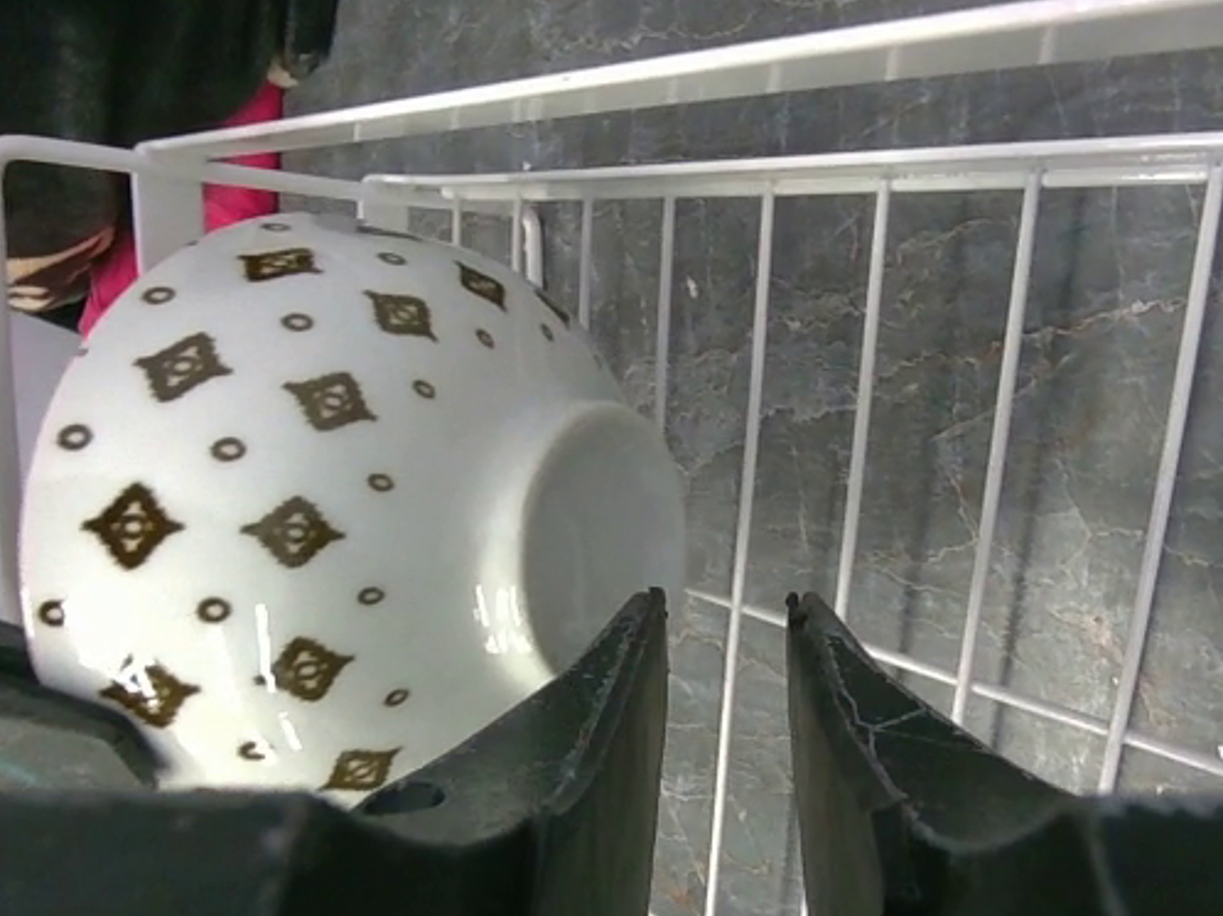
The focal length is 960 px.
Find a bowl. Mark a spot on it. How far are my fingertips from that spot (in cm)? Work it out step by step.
Where the fingertips would meet: at (724, 624), depth ≈ 14.9 cm
Bowl: at (347, 489), depth ≈ 12.5 cm
Forward = object depth - fingertip depth = 12.5 - 14.9 = -2.4 cm
Right of the fingertips ≈ -4.9 cm
Down from the fingertips ≈ -2.0 cm
Straight-line distance = √(forward² + right² + down²) = √((-2.4)² + (-4.9)² + (-2.0)²) = 5.8 cm
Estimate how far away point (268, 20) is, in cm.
34.6
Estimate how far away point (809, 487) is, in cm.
23.7
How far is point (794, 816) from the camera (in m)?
0.26
